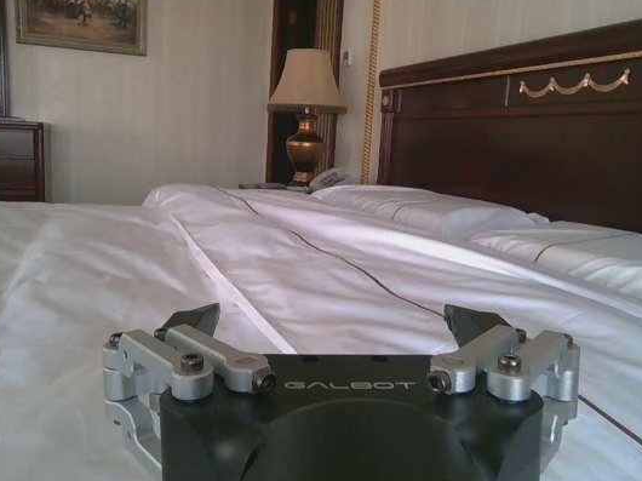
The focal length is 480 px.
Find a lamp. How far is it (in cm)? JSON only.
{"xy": [307, 89], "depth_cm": 240.8}
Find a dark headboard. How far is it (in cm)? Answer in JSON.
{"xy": [494, 125], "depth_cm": 158.3}
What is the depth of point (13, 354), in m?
0.519
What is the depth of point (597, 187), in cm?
126.1
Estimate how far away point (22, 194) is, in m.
2.751
